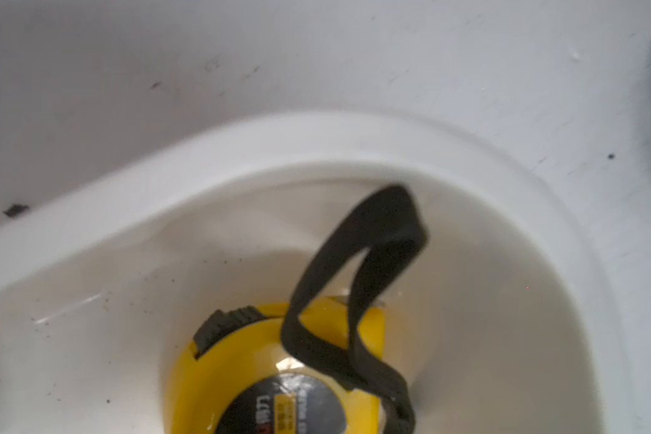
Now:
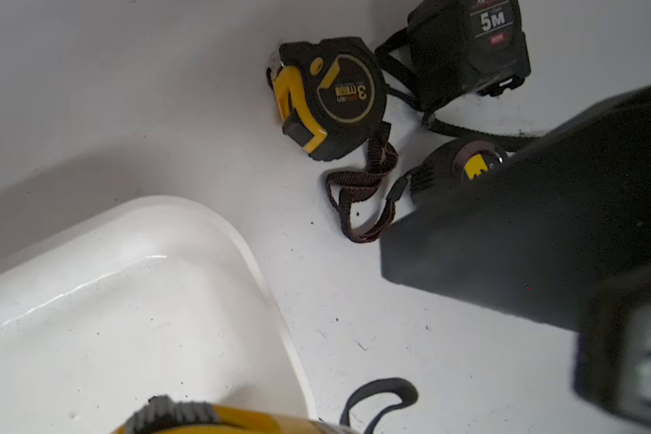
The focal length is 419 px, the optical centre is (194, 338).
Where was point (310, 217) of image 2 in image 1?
[611, 147]
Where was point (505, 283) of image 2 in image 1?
moved
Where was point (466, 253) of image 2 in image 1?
moved
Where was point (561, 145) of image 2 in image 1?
moved
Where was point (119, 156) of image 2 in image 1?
out of view
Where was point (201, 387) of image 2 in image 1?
out of view
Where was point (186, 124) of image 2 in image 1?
out of view
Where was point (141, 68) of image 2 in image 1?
out of view
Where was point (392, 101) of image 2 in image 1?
out of view
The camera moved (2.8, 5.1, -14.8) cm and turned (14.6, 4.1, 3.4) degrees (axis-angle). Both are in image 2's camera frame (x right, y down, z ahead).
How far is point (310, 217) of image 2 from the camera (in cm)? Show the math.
In image 1: (611, 147)
Lens distortion: small, but non-square pixels can throw off triangulation
Depth: about 28.7 cm
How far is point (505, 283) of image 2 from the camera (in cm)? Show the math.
In image 1: it moved, so can't triangulate
Depth: about 12.3 cm
